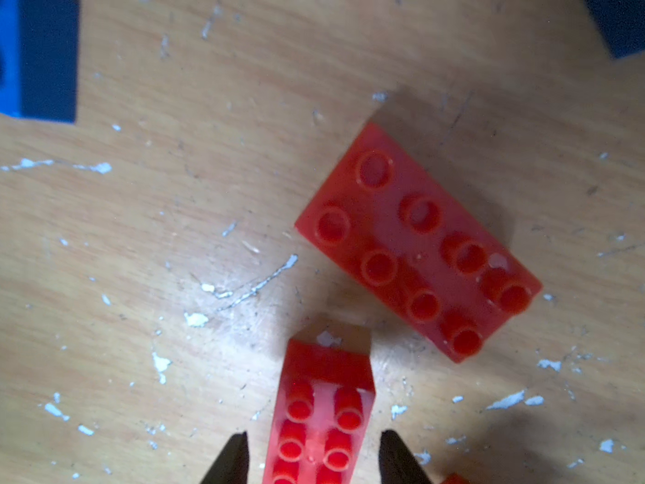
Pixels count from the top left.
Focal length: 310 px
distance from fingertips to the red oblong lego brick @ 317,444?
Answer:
1.2 cm
